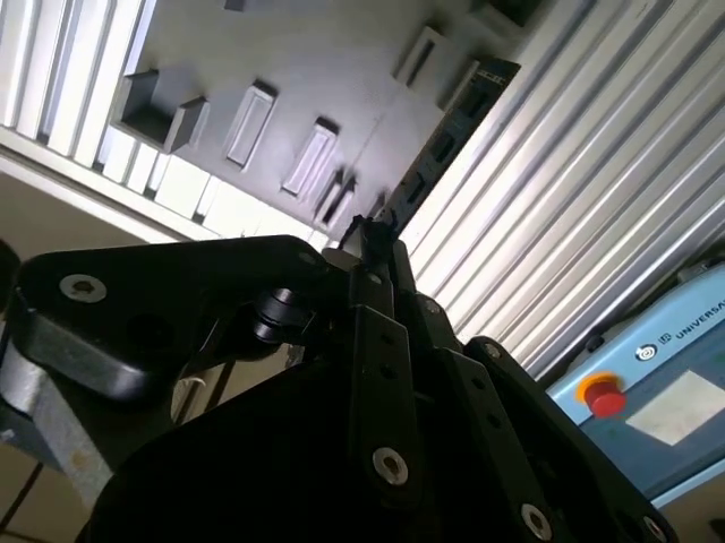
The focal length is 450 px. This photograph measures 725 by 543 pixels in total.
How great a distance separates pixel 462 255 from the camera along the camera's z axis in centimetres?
36.4

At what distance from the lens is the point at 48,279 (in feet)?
0.23

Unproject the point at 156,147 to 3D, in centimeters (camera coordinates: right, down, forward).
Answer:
(-12.9, -7.8, 28.1)

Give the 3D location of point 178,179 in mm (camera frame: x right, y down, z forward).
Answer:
(-137, -68, 334)

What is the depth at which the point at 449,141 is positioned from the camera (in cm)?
14.0

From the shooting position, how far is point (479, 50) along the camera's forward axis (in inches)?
11.17

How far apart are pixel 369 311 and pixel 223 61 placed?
0.837 feet

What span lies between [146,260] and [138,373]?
2.6 centimetres

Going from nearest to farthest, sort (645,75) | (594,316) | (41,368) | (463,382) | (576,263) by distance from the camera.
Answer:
1. (41,368)
2. (463,382)
3. (645,75)
4. (576,263)
5. (594,316)

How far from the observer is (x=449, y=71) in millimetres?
290

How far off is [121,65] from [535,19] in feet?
0.86

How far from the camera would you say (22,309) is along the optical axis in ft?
0.21

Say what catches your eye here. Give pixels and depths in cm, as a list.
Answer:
- flat grey plastic plate [317,55]: 28.6 cm
- shiny tabletop [588,204]: 34.0 cm
- red button [605,395]: 35.5 cm
- blue box [679,341]: 35.0 cm

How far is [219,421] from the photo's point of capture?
0.222 ft

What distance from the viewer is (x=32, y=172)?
33.2cm

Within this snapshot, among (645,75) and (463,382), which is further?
(645,75)

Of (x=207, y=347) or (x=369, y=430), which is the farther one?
(x=207, y=347)

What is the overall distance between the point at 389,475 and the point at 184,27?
306 millimetres
